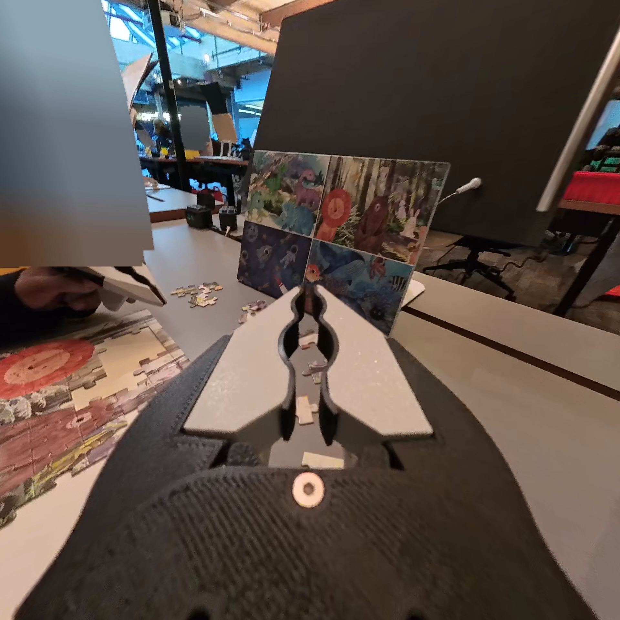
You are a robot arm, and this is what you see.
Q1. What's the z-distance of the point at [452, 345] from the camera?
A1. 0.354 m

Q2. What's the distance from my viewpoint to the point at [3, 606]?
A2. 0.142 m

Q3. Does the point at [255, 191] or the point at [13, 413] sit farther from the camera?
A3. the point at [255, 191]

Q4. Is the point at [535, 470] nearer to the camera than the point at [428, 41], or the other way round?
A4. the point at [535, 470]

Q5. What depth does the camera see the point at [517, 342] at?
A5. 0.366 m

